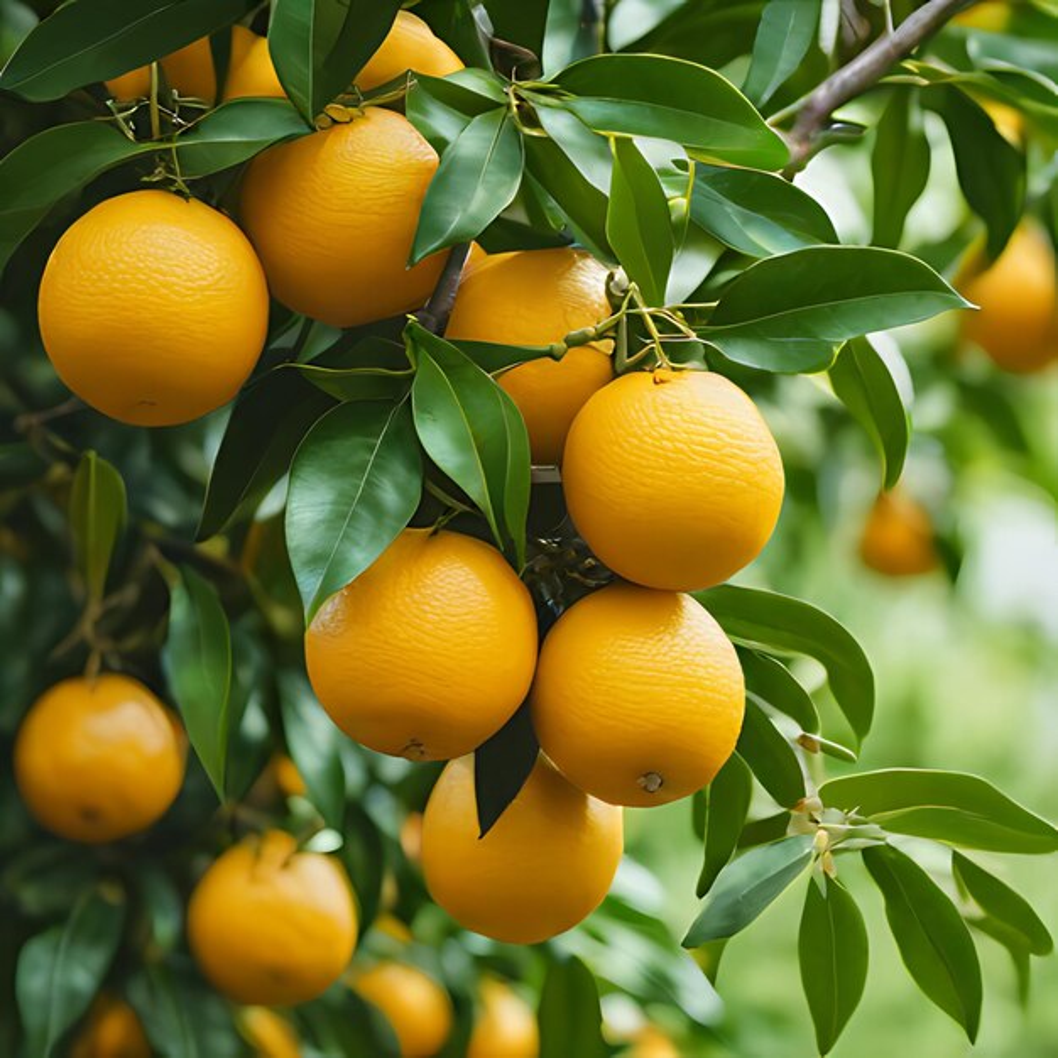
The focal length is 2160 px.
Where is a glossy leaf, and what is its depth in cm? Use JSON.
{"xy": [671, 107], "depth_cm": 70.2}
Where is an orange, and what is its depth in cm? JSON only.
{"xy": [152, 308], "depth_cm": 67.5}
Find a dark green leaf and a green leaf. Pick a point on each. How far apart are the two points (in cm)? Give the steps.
Dark green leaf: pixel (201, 671), depth ≈ 81.7 cm
Green leaf: pixel (822, 305), depth ≈ 70.2 cm
Difference across the image ≈ 25.3 cm
Depth difference = 81.7 - 70.2 = 11.5 cm
Straight-line distance = √(difference across the image² + depth difference²) = √(25.3² + 11.5²) = 27.8 cm
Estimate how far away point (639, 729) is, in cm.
67.9
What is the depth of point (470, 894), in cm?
75.0
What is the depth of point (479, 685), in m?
0.672
